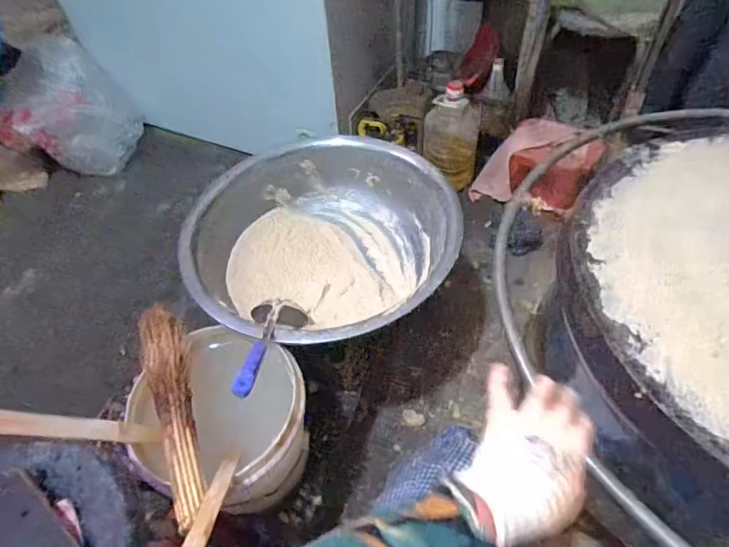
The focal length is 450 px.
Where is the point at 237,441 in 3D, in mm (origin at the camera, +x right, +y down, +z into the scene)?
(-184, 242, 651)

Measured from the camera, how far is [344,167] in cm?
107.6

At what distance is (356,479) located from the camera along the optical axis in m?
0.977

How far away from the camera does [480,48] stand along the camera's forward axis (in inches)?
53.73

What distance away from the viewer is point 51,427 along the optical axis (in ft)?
2.400

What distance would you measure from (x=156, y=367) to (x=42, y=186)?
172.3 centimetres

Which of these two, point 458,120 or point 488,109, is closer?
point 458,120

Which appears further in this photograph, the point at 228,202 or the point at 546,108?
the point at 546,108

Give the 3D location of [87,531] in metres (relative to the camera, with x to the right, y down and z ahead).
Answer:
(-0.314, 0.293, 0.508)

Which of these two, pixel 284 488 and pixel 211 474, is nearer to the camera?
pixel 211 474

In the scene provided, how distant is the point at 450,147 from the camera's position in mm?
1330

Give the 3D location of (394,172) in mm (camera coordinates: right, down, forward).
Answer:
(68, -229, 1020)

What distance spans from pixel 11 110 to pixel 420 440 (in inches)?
59.83

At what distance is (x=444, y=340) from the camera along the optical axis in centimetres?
115.2

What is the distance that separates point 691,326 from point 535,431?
0.257 m

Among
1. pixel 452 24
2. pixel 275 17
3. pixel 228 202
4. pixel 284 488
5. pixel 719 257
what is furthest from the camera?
pixel 275 17

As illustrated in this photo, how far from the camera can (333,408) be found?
35.21 inches

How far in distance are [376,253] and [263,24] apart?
1507 millimetres

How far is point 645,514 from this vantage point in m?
0.439

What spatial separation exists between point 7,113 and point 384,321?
1.360 metres

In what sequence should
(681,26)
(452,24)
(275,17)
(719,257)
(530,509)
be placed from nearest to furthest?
1. (530,509)
2. (719,257)
3. (681,26)
4. (452,24)
5. (275,17)

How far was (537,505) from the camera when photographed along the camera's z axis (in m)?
0.365

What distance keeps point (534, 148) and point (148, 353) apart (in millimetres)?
1124
